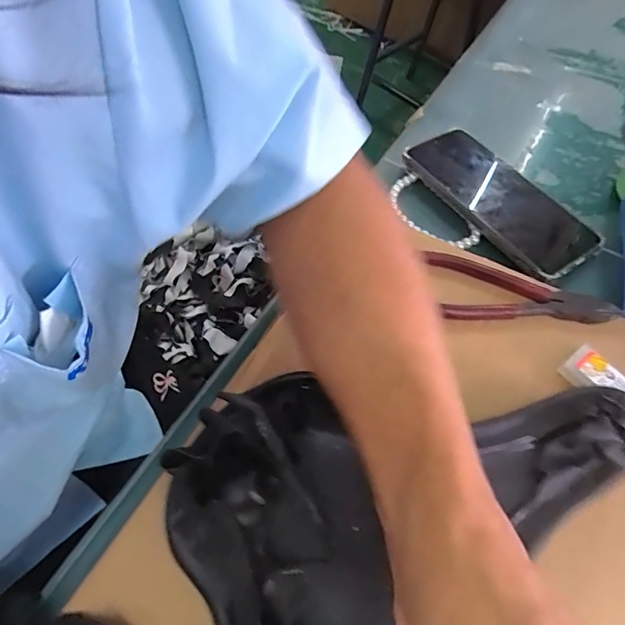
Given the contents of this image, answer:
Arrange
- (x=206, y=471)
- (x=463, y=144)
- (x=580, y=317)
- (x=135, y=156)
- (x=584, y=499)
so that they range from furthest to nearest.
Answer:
1. (x=463, y=144)
2. (x=580, y=317)
3. (x=584, y=499)
4. (x=206, y=471)
5. (x=135, y=156)

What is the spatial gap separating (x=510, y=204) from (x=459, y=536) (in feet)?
1.011

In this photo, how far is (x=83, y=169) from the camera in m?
0.182

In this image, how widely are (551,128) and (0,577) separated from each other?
62.5 centimetres

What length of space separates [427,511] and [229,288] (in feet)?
3.269

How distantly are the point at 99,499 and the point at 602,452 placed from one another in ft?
1.329

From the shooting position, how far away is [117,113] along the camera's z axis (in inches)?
6.52

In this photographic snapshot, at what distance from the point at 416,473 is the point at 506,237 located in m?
0.256

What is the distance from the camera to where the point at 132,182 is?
18.9cm

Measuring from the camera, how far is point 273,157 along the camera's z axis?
193 millimetres

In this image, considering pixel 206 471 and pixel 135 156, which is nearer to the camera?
pixel 135 156

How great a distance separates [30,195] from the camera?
190mm

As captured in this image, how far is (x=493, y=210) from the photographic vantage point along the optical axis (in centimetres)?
36.5

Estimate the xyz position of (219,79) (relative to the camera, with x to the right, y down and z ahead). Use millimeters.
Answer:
(-34, -86, 170)

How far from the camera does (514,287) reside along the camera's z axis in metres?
0.328

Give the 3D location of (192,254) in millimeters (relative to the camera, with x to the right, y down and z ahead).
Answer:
(-308, -149, 1186)

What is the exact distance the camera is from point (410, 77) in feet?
6.559

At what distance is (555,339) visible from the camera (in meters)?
0.310

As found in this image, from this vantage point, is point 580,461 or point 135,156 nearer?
point 135,156

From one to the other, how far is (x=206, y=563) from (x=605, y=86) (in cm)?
61.7

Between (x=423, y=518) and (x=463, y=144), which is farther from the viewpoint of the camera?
(x=463, y=144)

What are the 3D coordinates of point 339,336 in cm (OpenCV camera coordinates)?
(1.2, 1.1, 20.9)

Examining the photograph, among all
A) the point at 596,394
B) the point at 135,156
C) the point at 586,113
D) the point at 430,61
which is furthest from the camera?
the point at 430,61
